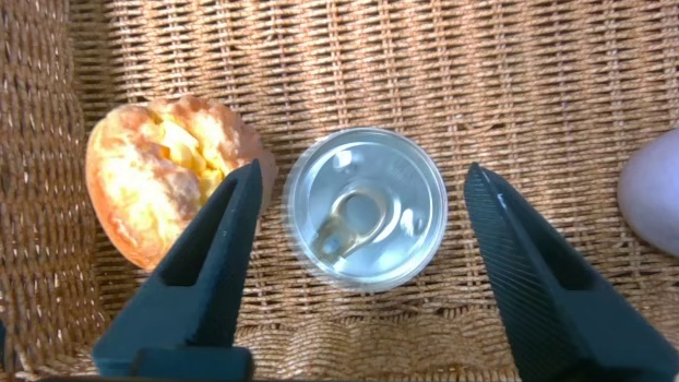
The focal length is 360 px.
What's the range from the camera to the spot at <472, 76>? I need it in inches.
7.6 in
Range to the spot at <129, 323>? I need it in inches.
2.8 in
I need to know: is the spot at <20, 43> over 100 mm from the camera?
Yes
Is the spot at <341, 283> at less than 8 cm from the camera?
No
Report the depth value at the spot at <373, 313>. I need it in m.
0.193 m
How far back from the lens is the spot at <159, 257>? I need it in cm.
12.9 cm
